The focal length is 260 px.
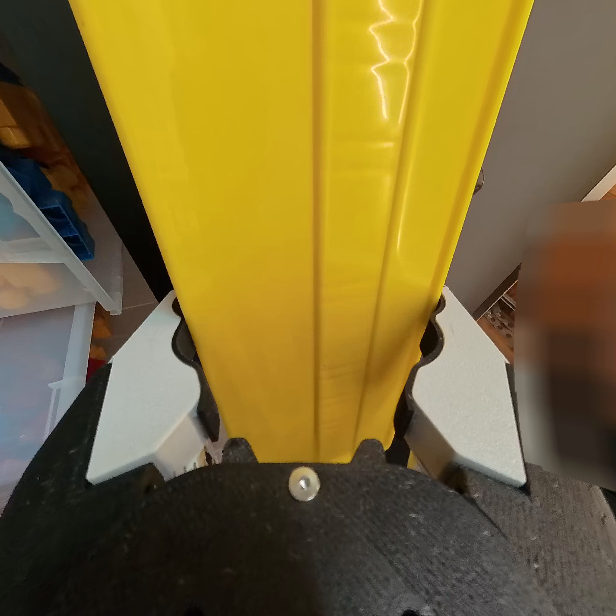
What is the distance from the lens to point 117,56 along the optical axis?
5.8 centimetres

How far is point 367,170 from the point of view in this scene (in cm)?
8.0

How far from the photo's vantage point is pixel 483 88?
0.241ft

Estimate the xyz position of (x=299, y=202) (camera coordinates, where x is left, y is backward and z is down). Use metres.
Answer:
(0.003, -0.082, -0.033)

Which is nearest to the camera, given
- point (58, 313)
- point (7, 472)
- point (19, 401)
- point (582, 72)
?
point (7, 472)

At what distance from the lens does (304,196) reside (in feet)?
0.26

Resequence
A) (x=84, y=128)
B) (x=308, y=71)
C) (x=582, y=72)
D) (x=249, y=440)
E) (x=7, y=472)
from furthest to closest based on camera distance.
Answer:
1. (x=582, y=72)
2. (x=7, y=472)
3. (x=84, y=128)
4. (x=249, y=440)
5. (x=308, y=71)

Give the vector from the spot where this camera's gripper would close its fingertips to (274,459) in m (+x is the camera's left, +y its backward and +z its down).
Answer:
(0.020, -0.005, 0.107)

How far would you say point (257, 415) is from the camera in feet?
0.43

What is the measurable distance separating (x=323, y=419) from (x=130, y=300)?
0.80 m

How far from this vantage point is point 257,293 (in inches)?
3.76

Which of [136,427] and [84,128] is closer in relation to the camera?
[136,427]

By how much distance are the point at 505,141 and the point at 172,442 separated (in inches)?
21.59

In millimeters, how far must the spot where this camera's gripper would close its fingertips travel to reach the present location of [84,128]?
175

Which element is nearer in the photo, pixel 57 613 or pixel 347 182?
pixel 57 613

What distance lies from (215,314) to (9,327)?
14.80 inches

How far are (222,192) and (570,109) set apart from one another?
54.0 centimetres

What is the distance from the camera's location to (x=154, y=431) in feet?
0.21

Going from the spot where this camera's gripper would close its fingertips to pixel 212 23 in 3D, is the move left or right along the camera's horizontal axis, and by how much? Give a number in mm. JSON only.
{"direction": "left", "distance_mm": 21}

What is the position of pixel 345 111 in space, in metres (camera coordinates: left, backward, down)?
(-0.010, -0.070, -0.053)

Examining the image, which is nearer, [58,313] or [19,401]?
[19,401]

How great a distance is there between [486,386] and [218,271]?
91mm

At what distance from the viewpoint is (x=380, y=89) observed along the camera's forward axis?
0.226ft

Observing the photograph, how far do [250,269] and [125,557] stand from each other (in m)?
0.07

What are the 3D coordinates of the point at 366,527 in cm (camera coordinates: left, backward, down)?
(-1.0, -4.5, 3.8)

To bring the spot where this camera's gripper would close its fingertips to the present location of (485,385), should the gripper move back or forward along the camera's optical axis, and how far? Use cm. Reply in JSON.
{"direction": "back", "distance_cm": 7.7}

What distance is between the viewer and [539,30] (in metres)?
0.31
